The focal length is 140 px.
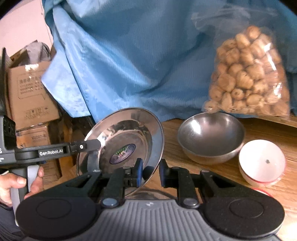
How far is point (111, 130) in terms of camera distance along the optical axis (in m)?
0.217

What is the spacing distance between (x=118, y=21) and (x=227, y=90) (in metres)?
0.277

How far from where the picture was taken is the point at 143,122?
0.193 metres

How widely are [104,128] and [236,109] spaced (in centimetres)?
21.8

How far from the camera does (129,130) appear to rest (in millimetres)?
207

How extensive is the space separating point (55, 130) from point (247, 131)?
2.041 feet

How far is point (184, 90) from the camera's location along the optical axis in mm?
337

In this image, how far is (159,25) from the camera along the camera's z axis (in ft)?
0.760

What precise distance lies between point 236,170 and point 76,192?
0.777 feet

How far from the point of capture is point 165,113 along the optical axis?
1.230 feet

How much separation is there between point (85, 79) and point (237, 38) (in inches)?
13.76

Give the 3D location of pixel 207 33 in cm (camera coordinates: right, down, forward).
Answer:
(12.6, -20.7, 22.6)

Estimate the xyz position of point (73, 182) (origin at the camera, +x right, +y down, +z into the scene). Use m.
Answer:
(-0.045, 0.032, 0.068)

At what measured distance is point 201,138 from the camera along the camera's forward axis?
259 mm

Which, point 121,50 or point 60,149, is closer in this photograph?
point 60,149

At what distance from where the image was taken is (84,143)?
0.185 metres

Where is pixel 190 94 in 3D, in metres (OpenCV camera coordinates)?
(0.097, -0.081, 0.316)

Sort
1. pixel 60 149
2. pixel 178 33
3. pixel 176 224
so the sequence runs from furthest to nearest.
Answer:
pixel 178 33, pixel 60 149, pixel 176 224

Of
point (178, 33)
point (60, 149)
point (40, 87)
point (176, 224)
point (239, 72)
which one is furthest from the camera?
point (40, 87)

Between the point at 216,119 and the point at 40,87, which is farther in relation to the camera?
the point at 40,87

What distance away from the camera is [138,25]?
0.243 meters

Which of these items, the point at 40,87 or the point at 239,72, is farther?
the point at 40,87

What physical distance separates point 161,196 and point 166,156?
0.372ft
